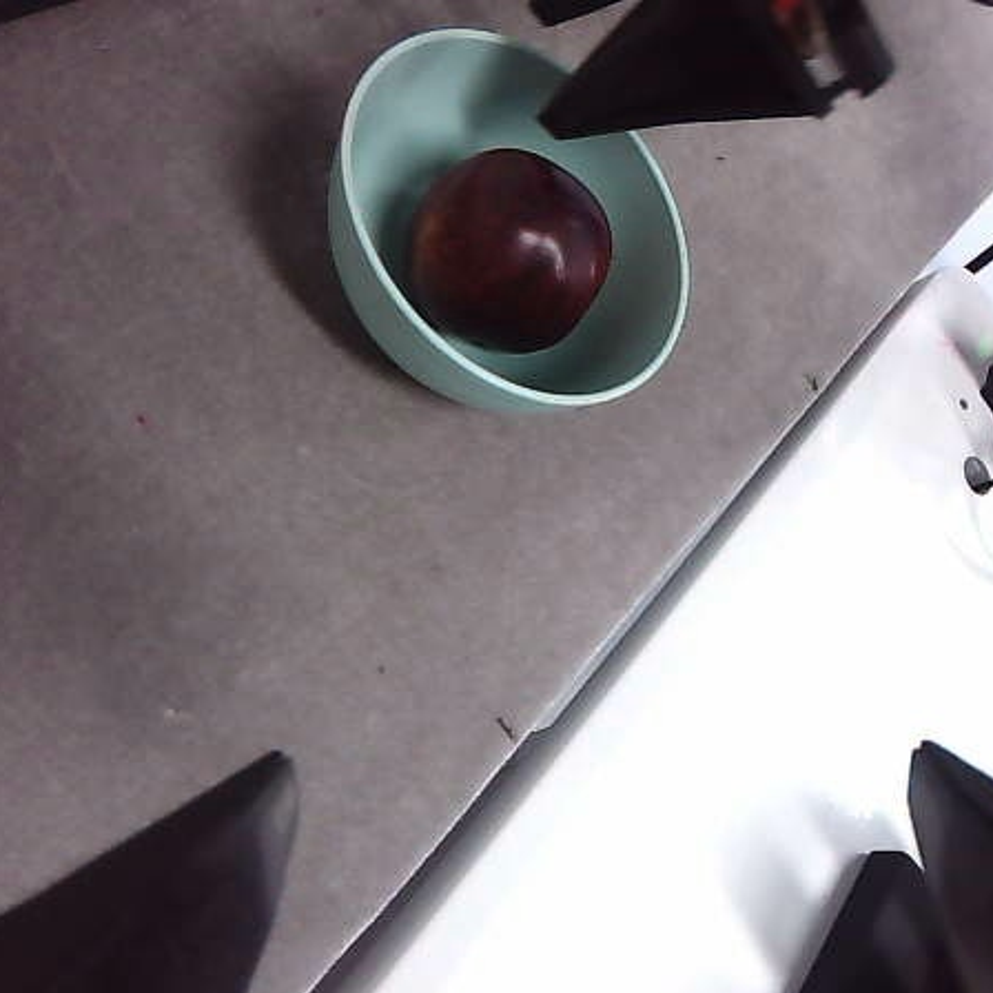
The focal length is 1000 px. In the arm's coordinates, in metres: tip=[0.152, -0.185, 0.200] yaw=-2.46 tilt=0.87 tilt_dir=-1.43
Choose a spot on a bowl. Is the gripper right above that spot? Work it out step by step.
Bowl: at (448, 94)
Where the gripper would land: (255, 852)
Offset right in the image ≈ 0.023 m
Offset up in the image ≈ 0.232 m
Image right, in the arm's axes = (cos(yaw), sin(yaw)) = (cos(-2.46), sin(-2.46)) = (-0.777, -0.630)
Image up, in the arm's axes = (-sin(yaw), cos(yaw)) = (0.630, -0.777)
Move = offset right × image right + offset up × image up = 0.023 × (-0.777, -0.630) + 0.232 × (0.630, -0.777) = (0.128, -0.195) m
New position = tip + move = (0.152, -0.185) + (0.128, -0.195) = (0.280, -0.380) m
Distance to move = √(0.128² + (-0.195)²) = 0.233 m
Lined up (within 0.02 m)? 0.233 ≥ 0.02, so no
